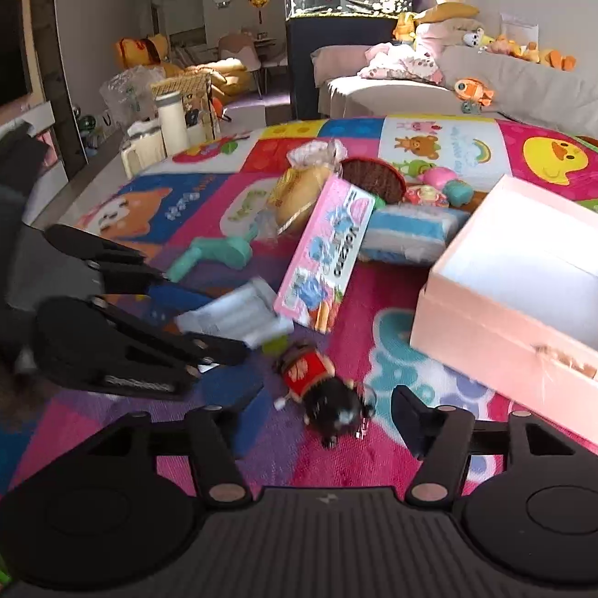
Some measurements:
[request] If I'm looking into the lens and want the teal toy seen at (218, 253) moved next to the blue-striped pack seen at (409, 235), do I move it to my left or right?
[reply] left
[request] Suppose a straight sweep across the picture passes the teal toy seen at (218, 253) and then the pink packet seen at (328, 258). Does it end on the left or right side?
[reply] right
